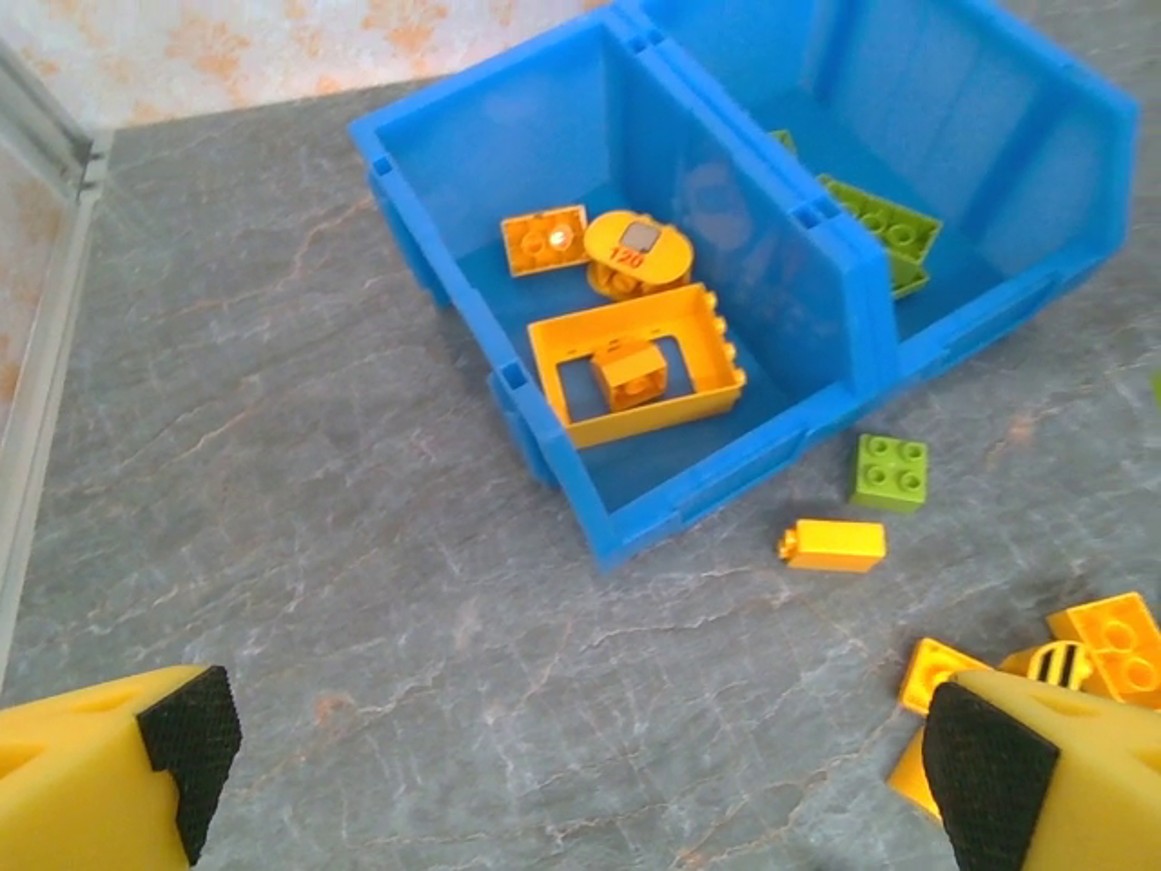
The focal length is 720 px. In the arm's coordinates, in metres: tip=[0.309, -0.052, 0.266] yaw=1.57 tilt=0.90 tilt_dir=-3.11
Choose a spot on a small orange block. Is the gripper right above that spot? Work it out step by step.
Small orange block: at (630, 371)
Going straight down, the gripper lands at: (611, 757)
Offset right in the image ≈ 0.015 m
Offset up in the image ≈ 0.180 m
Image right, in the arm's axes = (cos(yaw), sin(yaw)) = (cos(1.57), sin(1.57)) = (0.001, 1.000)
Image up, in the arm's axes = (-sin(yaw), cos(yaw)) = (-1.000, 0.001)
Move = offset right · image right + offset up · image up = 0.015 · (0.001, 1.000) + 0.180 · (-1.000, 0.001) = (-0.180, 0.015) m
Target = tip + move = (0.309, -0.052) + (-0.180, 0.015) = (0.129, -0.037) m
Distance to move = √((-0.180)² + 0.015²) = 0.181 m
Lined up (within 0.02 m)? 0.181 ≥ 0.02, so no
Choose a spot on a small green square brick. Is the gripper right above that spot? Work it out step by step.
Small green square brick: at (893, 463)
Going straight down, the gripper lands at: (611, 757)
Offset right in the image ≈ 0.143 m
Offset up in the image ≈ 0.131 m
Image right, in the arm's axes = (cos(yaw), sin(yaw)) = (cos(1.57), sin(1.57)) = (0.001, 1.000)
Image up, in the arm's axes = (-sin(yaw), cos(yaw)) = (-1.000, 0.001)
Move = offset right · image right + offset up · image up = 0.143 · (0.001, 1.000) + 0.131 · (-1.000, 0.001) = (-0.131, 0.143) m
Target = tip + move = (0.309, -0.052) + (-0.131, 0.143) = (0.178, 0.091) m
Distance to move = √((-0.131)² + 0.143²) = 0.194 m
Lined up (within 0.02 m)? 0.194 ≥ 0.02, so no
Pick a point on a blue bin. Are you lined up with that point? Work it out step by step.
Blue bin: at (643, 107)
Going straight down, the gripper lands at: (611, 757)
Offset right in the image ≈ 0.026 m
Offset up in the image ≈ 0.307 m
Image right, in the arm's axes = (cos(yaw), sin(yaw)) = (cos(1.57), sin(1.57)) = (0.001, 1.000)
Image up, in the arm's axes = (-sin(yaw), cos(yaw)) = (-1.000, 0.001)
Move = offset right · image right + offset up · image up = 0.026 · (0.001, 1.000) + 0.307 · (-1.000, 0.001) = (-0.307, 0.026) m
Target = tip + move = (0.309, -0.052) + (-0.307, 0.026) = (0.002, -0.026) m
Distance to move = √((-0.307)² + 0.026²) = 0.308 m
Lined up (within 0.02 m)? 0.308 ≥ 0.02, so no
